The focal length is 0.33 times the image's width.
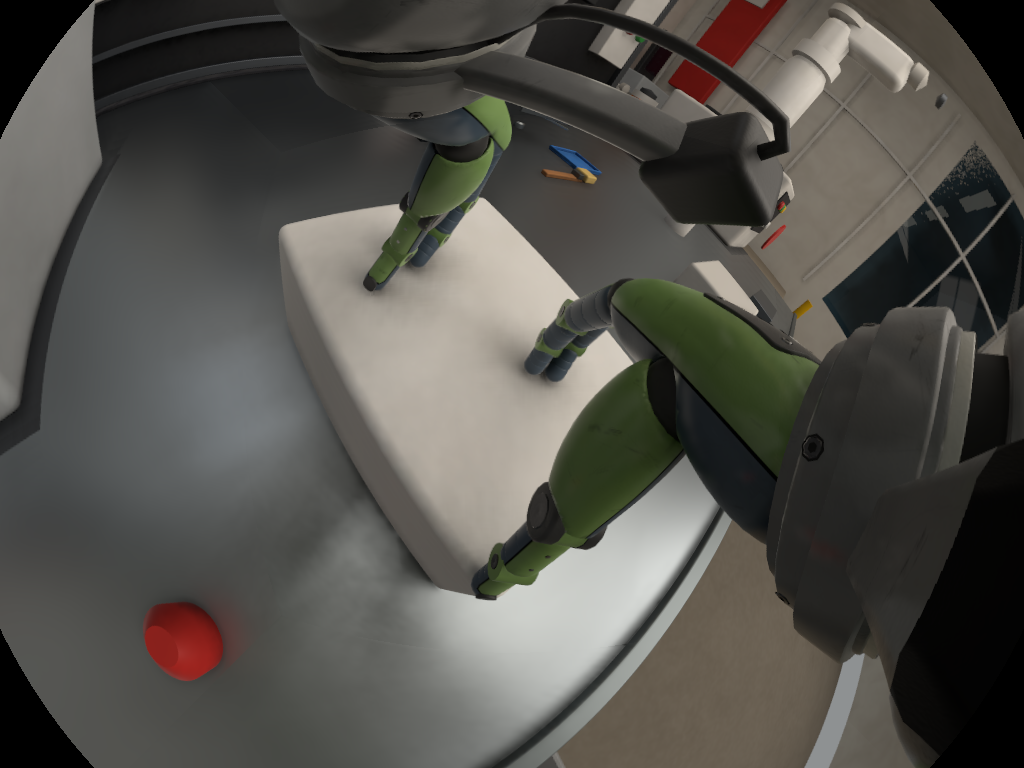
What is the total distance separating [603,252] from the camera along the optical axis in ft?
2.181

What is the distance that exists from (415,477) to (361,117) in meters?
0.903

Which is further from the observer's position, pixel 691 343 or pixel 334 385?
pixel 334 385

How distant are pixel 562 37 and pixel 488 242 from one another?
2180 millimetres

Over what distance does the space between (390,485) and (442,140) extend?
0.582ft

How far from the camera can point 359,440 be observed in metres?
0.203

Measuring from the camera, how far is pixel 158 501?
0.166 metres

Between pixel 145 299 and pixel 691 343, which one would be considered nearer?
pixel 691 343

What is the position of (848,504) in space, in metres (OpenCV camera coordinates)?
(0.041, 0.015, 0.025)

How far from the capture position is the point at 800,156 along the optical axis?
6.588ft

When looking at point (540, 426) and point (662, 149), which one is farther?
point (540, 426)

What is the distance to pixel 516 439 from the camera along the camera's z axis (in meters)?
0.200

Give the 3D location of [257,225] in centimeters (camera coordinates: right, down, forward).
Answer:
(-34.9, -21.7, 34.2)

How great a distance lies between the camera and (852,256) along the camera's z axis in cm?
201.3

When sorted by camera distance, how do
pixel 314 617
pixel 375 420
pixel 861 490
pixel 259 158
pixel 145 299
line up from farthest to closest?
pixel 259 158 → pixel 145 299 → pixel 314 617 → pixel 375 420 → pixel 861 490

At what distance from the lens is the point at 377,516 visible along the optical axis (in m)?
0.258

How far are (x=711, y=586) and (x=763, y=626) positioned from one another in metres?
0.708

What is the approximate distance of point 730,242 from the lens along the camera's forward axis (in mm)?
1380

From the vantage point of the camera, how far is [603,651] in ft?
0.867

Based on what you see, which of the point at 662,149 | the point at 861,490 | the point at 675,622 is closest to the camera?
the point at 861,490

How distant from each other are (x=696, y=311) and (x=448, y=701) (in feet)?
1.049

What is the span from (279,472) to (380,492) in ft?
0.340

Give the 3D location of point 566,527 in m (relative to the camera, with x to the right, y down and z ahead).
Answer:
(0.017, 0.043, 0.097)
